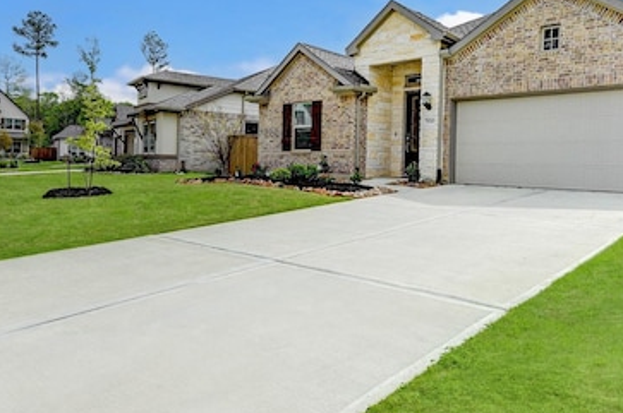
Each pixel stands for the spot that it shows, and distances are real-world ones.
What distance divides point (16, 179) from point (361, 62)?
551 inches

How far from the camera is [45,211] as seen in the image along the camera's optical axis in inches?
441

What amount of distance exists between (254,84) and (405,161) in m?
11.1

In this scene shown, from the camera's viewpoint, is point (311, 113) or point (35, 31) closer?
point (311, 113)

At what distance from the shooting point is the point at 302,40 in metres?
17.9

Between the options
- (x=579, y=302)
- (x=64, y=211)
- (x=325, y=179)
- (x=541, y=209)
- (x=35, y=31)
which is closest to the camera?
(x=579, y=302)

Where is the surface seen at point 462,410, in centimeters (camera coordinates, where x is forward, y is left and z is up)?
(275, -81, -108)

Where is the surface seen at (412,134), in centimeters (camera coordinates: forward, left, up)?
(1619, -332, 237)

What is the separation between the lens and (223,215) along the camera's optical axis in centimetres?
1019

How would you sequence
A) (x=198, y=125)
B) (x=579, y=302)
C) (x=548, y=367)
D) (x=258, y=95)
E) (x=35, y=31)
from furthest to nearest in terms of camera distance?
(x=35, y=31) → (x=198, y=125) → (x=258, y=95) → (x=579, y=302) → (x=548, y=367)

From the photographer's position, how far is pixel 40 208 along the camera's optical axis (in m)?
11.7

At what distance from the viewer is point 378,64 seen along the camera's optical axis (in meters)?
16.0

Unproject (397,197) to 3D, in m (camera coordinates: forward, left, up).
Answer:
(11.90, -2.05, 0.23)

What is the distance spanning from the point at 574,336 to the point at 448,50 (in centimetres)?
1192

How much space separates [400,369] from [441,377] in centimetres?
31

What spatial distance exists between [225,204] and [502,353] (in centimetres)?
867

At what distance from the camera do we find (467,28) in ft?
51.8

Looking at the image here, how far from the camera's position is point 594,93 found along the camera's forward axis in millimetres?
11728

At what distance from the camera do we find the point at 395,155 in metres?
16.7

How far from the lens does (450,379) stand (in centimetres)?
312

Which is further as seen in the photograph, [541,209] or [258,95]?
[258,95]

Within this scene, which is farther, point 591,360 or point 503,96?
point 503,96

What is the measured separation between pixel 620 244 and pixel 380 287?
11.7 ft
